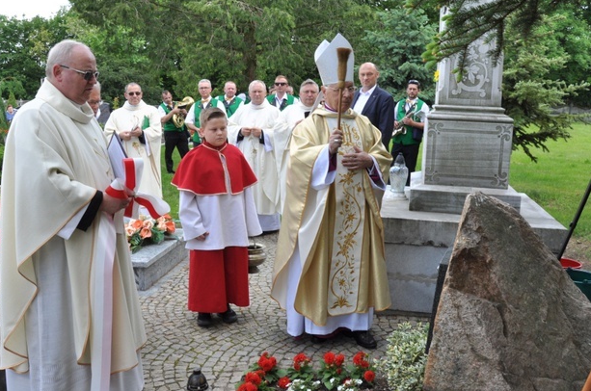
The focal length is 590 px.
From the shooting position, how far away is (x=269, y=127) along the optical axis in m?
9.11

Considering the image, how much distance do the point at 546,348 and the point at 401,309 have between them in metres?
2.56

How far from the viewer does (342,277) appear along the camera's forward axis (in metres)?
4.68

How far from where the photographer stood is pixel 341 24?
17.5 metres

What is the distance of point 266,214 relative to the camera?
8.73 metres

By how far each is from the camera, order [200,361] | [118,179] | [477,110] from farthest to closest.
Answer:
[477,110] → [200,361] → [118,179]

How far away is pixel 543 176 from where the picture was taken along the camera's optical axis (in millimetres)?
13627

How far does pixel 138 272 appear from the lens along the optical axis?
6153mm

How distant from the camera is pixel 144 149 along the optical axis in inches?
353

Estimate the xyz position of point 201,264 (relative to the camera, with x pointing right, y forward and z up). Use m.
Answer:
(-0.79, 5.01, -0.58)

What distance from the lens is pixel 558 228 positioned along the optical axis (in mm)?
4901

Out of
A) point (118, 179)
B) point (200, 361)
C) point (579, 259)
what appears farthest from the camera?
point (579, 259)

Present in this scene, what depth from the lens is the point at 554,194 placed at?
11.3m

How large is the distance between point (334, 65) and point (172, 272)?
347cm

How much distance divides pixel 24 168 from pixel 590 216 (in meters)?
8.67

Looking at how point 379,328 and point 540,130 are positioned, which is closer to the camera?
point 379,328

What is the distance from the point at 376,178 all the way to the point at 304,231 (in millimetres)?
710

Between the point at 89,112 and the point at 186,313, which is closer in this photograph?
the point at 89,112

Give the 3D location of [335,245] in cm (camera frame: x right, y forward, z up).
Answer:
(32, 466, -39)

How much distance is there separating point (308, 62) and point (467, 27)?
15872mm

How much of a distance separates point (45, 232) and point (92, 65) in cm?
98

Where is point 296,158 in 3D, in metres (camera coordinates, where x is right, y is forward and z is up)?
(0.01, 4.66, 0.29)

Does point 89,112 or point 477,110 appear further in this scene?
point 477,110
